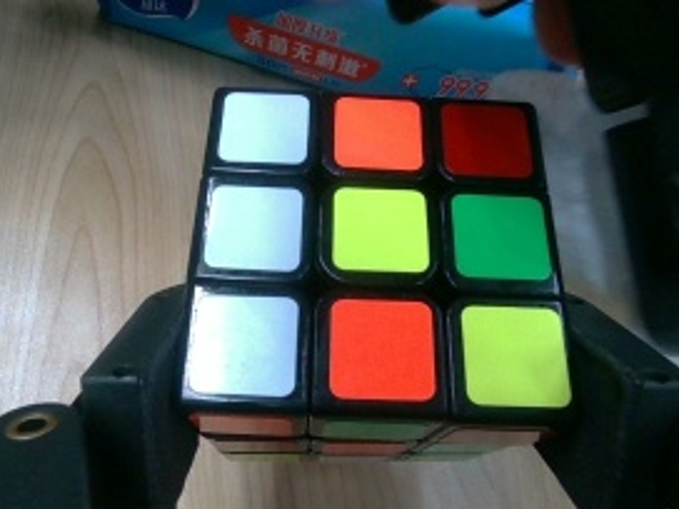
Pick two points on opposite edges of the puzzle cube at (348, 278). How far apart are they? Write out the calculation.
True size ≈ 5.1 cm
Opposite edges: (189, 271), (560, 288)
Apparent size = √((560 - 189)² + (288 - 271)²) = 371 px
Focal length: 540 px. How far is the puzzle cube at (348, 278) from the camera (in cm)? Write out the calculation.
Depth = focal length · true size / apparent size = 540 · 5.1 / 371 = 7.4 cm
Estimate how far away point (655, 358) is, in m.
0.06
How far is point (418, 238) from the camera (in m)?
0.07
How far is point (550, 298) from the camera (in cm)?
7.3
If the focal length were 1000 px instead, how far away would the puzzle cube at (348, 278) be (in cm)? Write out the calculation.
Depth = focal length · true size / apparent size = 1000 · 5.1 / 371 = 13.7 cm
